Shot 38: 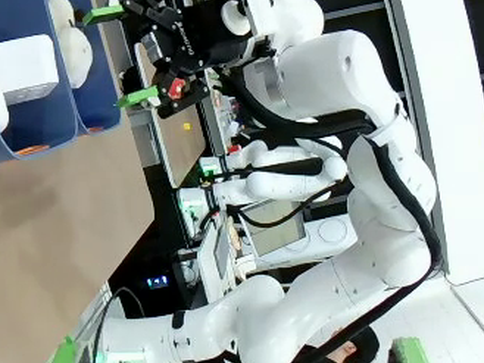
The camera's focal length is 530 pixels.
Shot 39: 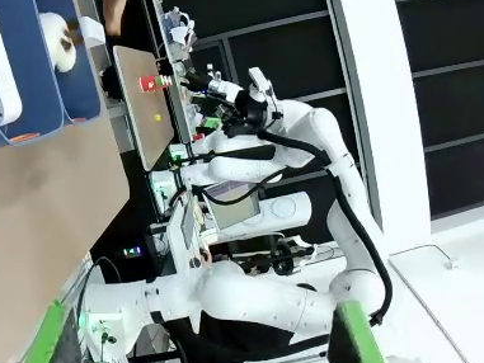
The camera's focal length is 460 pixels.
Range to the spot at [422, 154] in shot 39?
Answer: Approx. 434.7 cm
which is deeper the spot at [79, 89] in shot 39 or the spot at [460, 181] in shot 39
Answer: The spot at [460, 181] in shot 39
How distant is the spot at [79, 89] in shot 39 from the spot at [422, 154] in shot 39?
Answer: Approx. 415.0 cm
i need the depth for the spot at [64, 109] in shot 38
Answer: Approx. 58.8 cm
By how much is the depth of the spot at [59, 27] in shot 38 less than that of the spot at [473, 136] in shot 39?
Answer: 357.8 cm
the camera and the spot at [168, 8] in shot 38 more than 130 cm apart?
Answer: No
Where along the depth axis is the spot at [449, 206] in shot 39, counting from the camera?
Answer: Approx. 450.2 cm
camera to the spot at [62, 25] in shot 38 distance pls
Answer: Approx. 72.4 cm
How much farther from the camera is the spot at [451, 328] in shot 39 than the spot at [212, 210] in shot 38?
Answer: 76.3 cm
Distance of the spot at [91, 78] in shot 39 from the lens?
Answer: Approx. 75.6 cm
